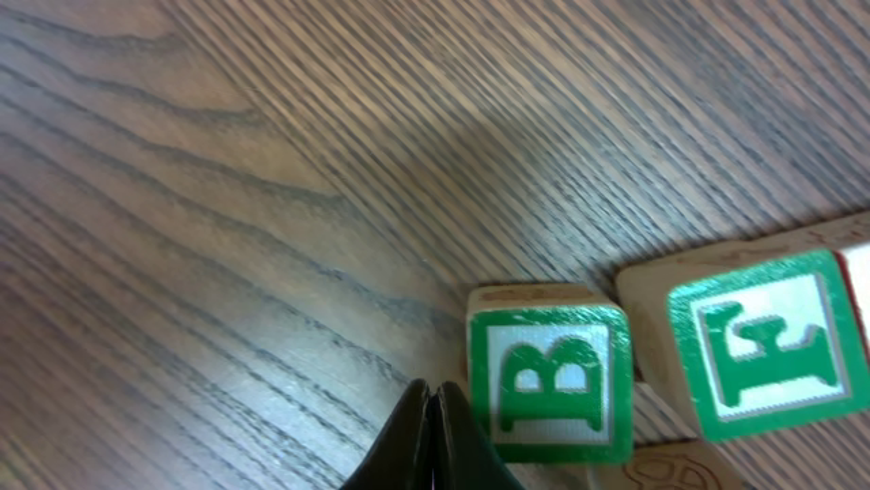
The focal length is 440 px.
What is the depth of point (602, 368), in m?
0.087
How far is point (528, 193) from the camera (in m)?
0.111
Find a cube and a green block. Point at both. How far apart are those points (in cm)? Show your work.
Cube: pixel (548, 328), depth ≈ 8.8 cm
Green block: pixel (763, 317), depth ≈ 7.9 cm
Gap in the image plane ≈ 3.7 cm
Depth gap = 8.8 - 7.9 = 0.9 cm
Distance = √(gap in the image plane² + depth gap²) = √(3.7² + 0.9²) = 3.8 cm
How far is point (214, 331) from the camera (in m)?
0.123
